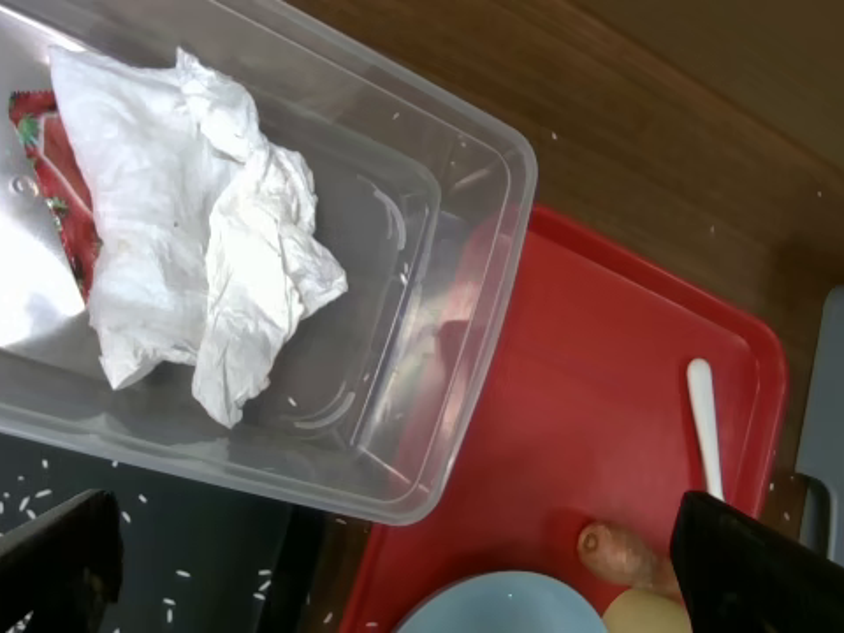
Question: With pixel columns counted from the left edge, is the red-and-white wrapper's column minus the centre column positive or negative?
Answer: negative

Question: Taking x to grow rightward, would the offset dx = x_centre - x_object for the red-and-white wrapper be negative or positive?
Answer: positive

